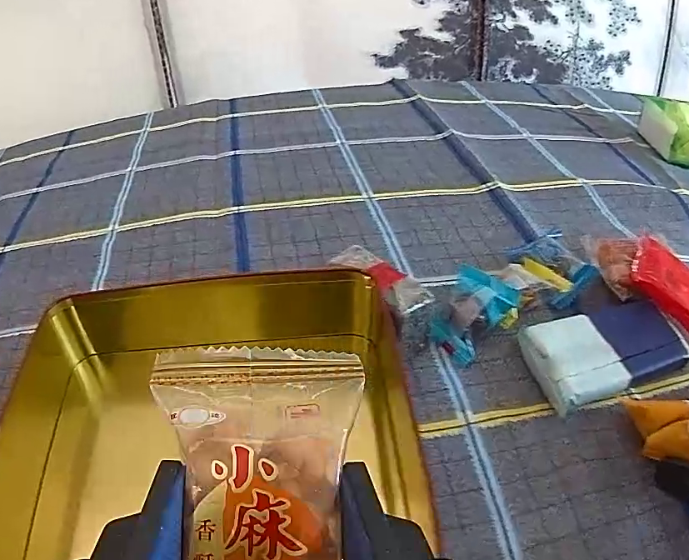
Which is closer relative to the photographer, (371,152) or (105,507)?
(105,507)

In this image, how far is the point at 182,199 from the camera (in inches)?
16.80

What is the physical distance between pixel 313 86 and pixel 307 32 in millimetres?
88

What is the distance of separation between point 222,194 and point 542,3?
66.5 centimetres

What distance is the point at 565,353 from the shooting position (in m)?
0.276

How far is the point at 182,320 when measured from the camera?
0.258 m

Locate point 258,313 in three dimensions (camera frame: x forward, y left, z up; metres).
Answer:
(0.260, 0.044, -0.017)

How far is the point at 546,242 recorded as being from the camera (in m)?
0.368

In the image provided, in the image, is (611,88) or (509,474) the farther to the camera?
(611,88)

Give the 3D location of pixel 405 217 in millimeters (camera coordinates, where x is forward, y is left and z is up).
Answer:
(405, -49, 50)

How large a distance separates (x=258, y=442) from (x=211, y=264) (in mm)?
257

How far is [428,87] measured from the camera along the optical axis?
0.640m

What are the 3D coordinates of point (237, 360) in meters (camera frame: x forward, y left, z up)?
(0.135, 0.029, -0.022)

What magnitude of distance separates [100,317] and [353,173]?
27.2cm

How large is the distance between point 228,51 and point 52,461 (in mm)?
637

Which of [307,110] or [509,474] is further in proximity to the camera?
[307,110]

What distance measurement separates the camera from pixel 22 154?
1.782ft

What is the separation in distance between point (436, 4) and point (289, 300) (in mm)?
644

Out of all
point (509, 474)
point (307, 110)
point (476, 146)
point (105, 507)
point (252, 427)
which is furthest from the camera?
point (307, 110)

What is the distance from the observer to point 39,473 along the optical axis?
0.204m

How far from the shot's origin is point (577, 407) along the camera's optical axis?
0.267m

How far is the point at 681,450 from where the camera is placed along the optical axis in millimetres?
211

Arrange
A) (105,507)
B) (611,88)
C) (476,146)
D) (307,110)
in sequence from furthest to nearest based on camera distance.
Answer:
1. (611,88)
2. (307,110)
3. (476,146)
4. (105,507)
